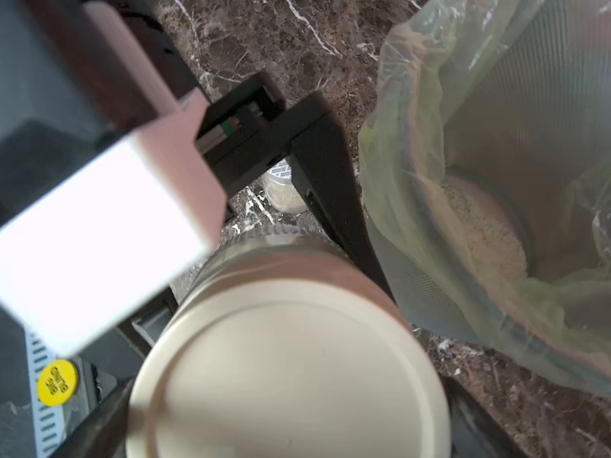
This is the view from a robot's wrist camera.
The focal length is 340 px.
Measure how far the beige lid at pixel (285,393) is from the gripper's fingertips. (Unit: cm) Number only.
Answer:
1.5
